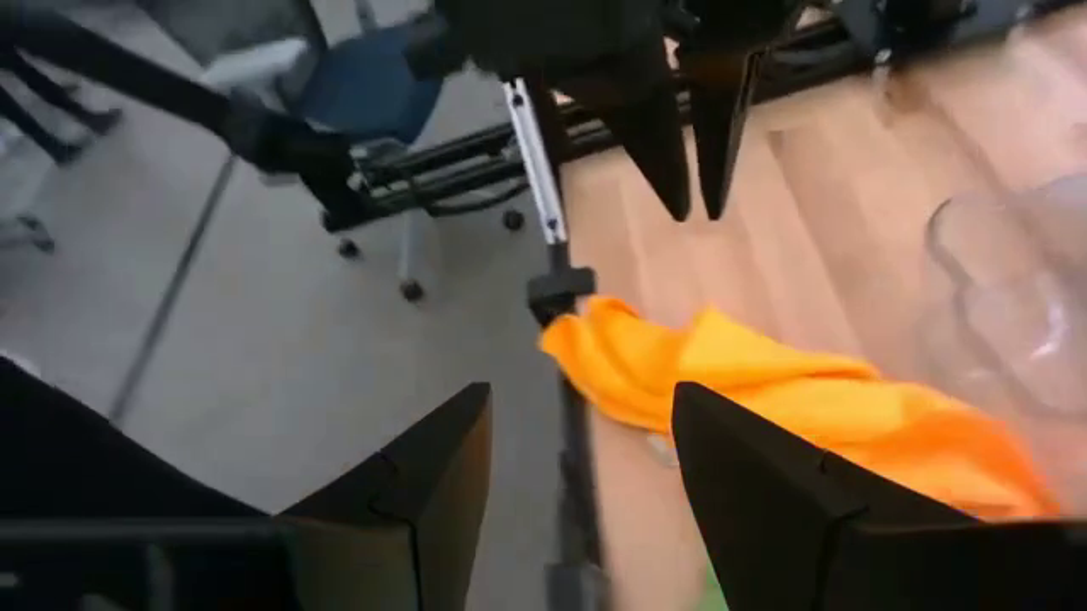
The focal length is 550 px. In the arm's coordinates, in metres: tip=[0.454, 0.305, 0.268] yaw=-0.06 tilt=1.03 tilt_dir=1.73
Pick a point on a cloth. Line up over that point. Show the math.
Cloth: pixel (914, 435)
Spot straight below the gripper: (724, 604)
Gap right in the image ≈ 0.123 m
Gap up in the image ≈ 0.077 m
Image right, in the arm's axes = (cos(yaw), sin(yaw)) = (cos(-0.06), sin(-0.06)) = (0.998, -0.060)
Image up, in the arm's axes = (-sin(yaw), cos(yaw)) = (0.060, 0.998)
Move = gap right × image right + gap up × image up = 0.123 × (0.998, -0.060) + 0.077 × (0.060, 0.998) = (0.127, 0.069) m
Goal = tip + move = (0.454, 0.305) + (0.127, 0.069) = (0.581, 0.374) m
Length of the move = √(0.127² + 0.069²) = 0.145 m
Lined up before the move (within 0.02 m)? 0.145 ≥ 0.02, so no
